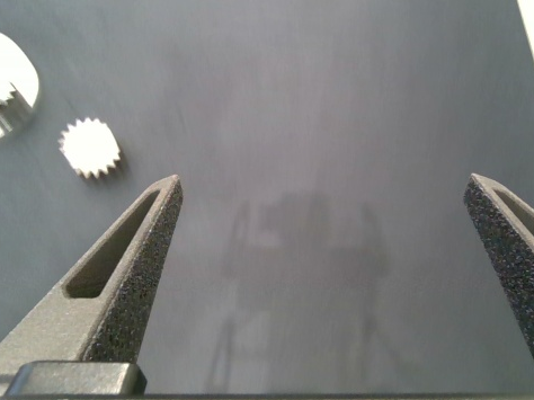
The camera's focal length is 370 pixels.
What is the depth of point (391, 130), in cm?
35.4
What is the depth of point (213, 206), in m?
0.311
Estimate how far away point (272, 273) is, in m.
0.290
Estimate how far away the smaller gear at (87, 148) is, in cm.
29.2
